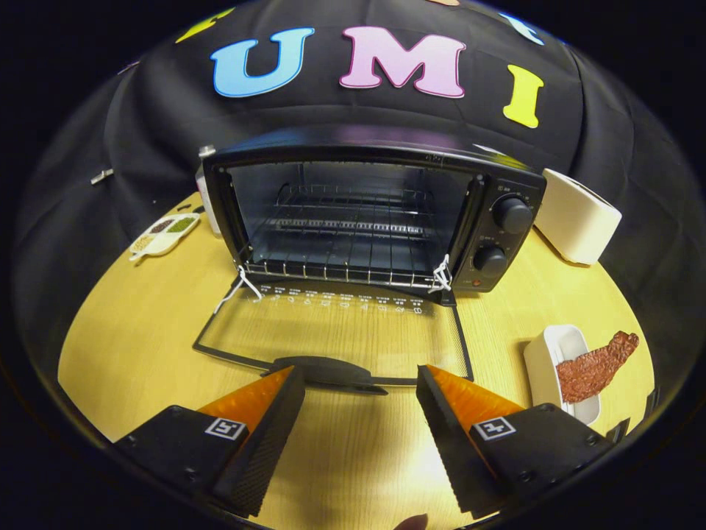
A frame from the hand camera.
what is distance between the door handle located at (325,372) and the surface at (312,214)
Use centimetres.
24.5
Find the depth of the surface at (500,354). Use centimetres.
21.6
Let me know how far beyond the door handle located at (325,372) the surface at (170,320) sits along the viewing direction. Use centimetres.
6.4
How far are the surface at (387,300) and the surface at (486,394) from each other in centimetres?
19.5
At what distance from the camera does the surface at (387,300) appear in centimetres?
28.1
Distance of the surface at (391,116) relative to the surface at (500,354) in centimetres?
67.5
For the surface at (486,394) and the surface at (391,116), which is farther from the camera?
surface at (391,116)
